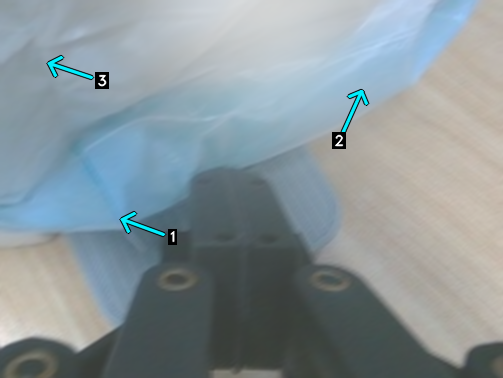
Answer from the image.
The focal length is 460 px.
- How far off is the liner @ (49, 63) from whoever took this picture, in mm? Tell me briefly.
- 58 millimeters, roughly.
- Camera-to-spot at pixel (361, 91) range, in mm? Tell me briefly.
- 109 millimeters.
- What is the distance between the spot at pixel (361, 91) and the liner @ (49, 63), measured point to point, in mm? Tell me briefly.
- Estimated: 73 millimeters.
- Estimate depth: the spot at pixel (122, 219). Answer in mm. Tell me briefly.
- 93 millimeters from the camera.
